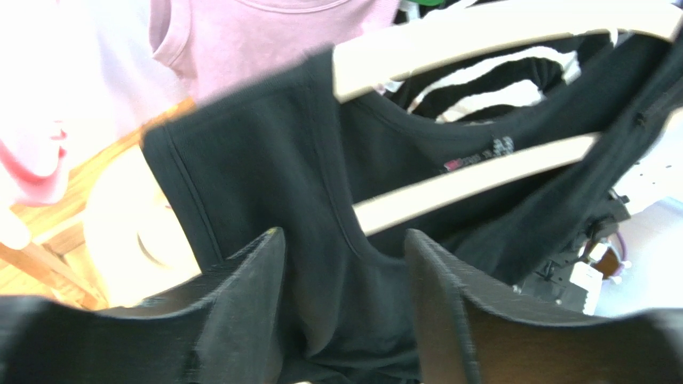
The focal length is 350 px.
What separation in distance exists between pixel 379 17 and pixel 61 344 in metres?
0.415

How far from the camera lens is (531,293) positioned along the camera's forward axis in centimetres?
56.2

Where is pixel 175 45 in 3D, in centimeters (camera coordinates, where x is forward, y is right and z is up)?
(45.6, -22.6, 20.0)

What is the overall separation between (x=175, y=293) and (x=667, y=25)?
0.313 m

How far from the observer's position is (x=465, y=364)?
77 millimetres

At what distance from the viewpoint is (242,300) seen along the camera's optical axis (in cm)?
9.3

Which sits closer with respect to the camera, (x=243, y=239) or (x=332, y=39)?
(x=243, y=239)

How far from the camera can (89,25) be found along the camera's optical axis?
0.528 meters

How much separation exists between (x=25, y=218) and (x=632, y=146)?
0.808 meters

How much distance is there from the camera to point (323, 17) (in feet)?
1.305

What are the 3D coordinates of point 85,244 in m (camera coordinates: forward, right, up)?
(0.540, -0.411, -0.077)

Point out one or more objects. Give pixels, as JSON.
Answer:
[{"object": "label", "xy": [479, 152]}]

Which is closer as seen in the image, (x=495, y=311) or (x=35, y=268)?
(x=495, y=311)

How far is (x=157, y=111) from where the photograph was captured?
0.710 metres

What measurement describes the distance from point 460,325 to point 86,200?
69.6 cm

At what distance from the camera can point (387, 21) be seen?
0.386m

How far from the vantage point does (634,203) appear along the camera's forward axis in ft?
1.603

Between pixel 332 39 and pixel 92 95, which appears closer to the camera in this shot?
pixel 332 39
